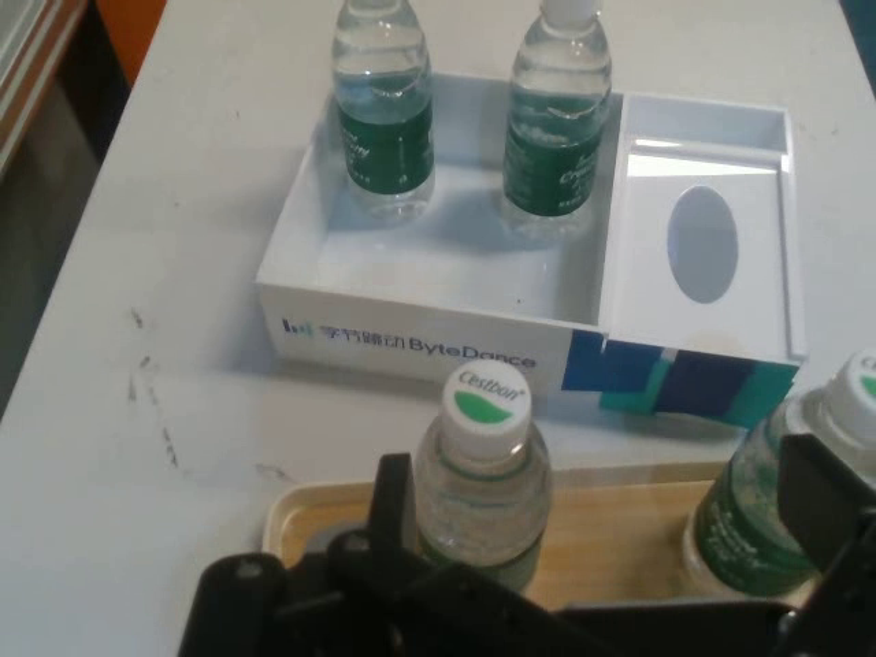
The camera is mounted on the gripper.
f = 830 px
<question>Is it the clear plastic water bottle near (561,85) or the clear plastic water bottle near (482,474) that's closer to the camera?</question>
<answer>The clear plastic water bottle near (482,474).</answer>
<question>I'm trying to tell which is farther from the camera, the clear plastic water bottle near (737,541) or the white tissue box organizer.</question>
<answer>The white tissue box organizer.</answer>
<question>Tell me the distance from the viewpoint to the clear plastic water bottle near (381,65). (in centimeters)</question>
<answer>~48.2 cm.</answer>
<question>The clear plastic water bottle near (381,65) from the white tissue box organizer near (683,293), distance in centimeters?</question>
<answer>~21.7 cm.</answer>
